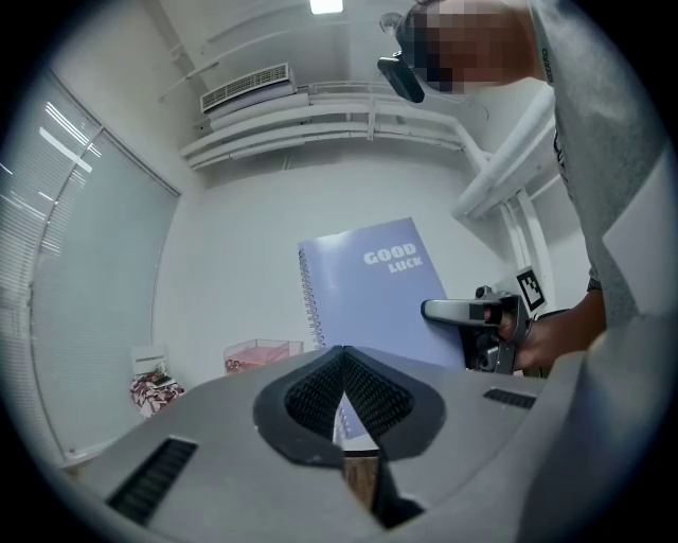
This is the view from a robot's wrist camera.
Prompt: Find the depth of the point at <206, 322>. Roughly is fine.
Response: 1.1 metres

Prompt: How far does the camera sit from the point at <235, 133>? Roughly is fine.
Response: 1.1 metres

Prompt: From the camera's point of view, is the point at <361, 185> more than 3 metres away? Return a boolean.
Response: False

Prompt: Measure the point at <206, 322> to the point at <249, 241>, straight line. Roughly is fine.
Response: 0.8 metres

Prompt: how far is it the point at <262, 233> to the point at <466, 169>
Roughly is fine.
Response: 2.4 metres

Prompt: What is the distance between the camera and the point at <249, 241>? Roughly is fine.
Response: 1.3 metres

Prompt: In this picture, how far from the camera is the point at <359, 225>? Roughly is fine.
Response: 1.3 metres

